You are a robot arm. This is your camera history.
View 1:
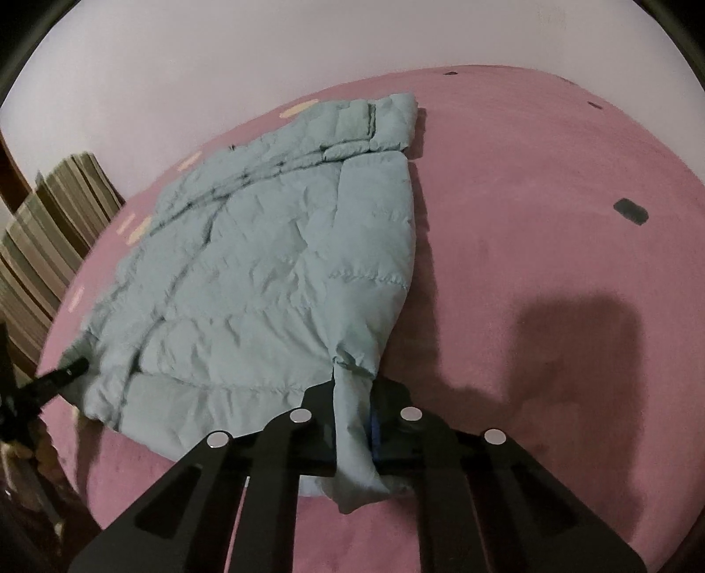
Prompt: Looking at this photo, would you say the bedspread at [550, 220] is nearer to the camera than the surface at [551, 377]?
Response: Nope

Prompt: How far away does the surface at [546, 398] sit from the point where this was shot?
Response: About 9.6 centimetres

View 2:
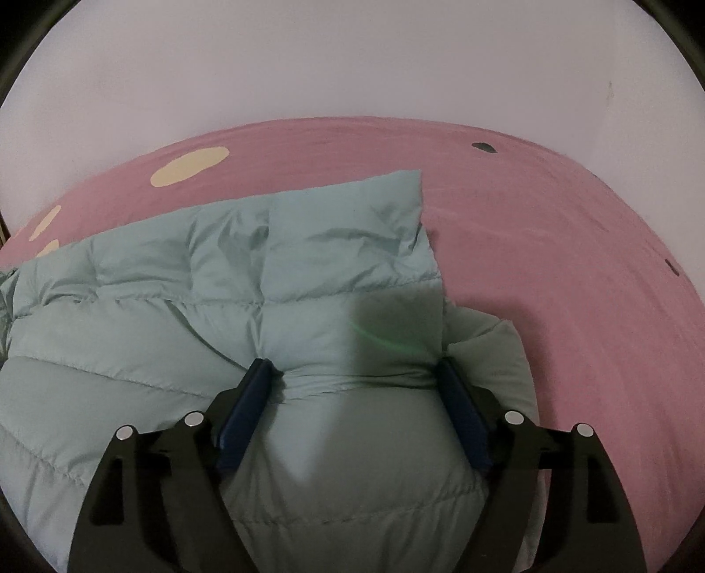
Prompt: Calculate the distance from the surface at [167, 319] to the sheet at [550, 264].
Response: About 25.9 centimetres

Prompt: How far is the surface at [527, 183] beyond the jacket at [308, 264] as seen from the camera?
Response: About 13.6 centimetres

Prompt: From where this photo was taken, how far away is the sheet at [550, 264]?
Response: About 16.6 centimetres

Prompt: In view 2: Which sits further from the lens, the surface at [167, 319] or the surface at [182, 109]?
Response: The surface at [182, 109]

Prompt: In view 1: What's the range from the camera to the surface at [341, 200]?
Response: About 20.3 centimetres

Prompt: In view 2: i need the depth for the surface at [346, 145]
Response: About 29.1 centimetres

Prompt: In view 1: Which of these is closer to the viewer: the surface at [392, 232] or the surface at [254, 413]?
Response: The surface at [254, 413]

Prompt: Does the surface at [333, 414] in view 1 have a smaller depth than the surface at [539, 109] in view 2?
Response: Yep

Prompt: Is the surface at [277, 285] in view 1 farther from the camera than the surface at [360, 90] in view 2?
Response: Nope

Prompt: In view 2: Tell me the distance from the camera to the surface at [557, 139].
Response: About 40.3 centimetres

